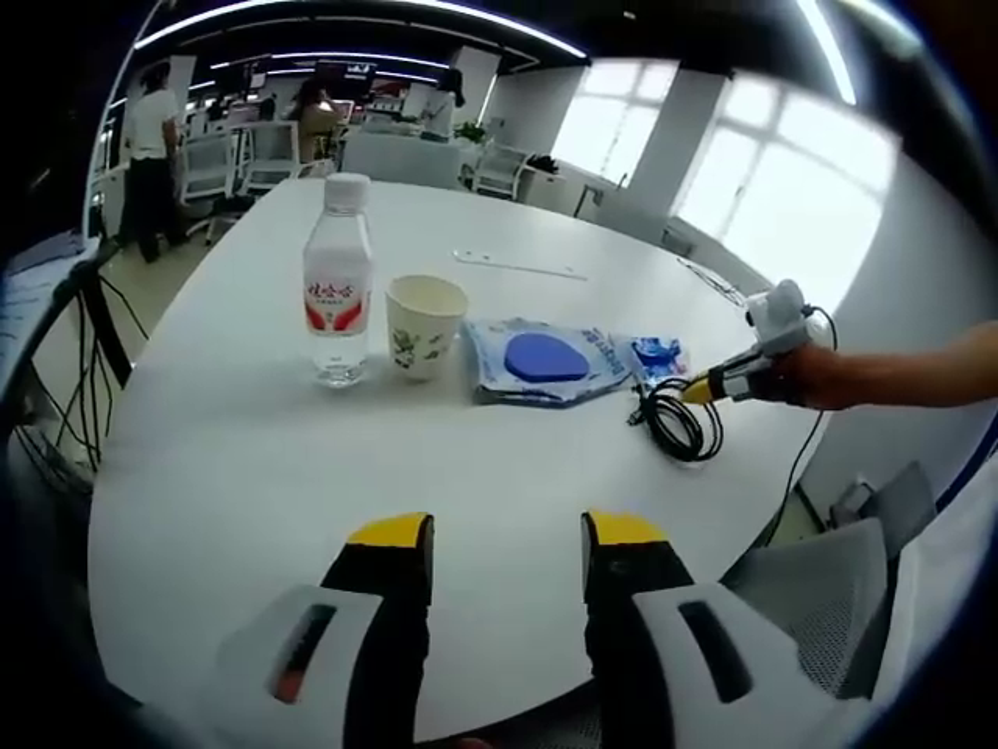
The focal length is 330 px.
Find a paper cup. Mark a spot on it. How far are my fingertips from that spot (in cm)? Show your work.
Where the fingertips would meet: pixel (502, 500), depth ≈ 12.4 cm
Paper cup: pixel (414, 350), depth ≈ 27.5 cm
Forward = object depth - fingertip depth = 27.5 - 12.4 = 15.1 cm
Right of the fingertips ≈ -7.9 cm
Down from the fingertips ≈ -7.0 cm
Distance = √(forward² + right² + down²) = √(15.1² + (-7.9)² + (-7.0)²) = 18.4 cm
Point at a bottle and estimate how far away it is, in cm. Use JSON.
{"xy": [337, 264], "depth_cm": 19.1}
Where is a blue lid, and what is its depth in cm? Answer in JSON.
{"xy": [538, 358], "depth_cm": 37.2}
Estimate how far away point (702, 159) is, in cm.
213.5
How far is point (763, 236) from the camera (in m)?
1.84
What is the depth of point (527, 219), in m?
0.94
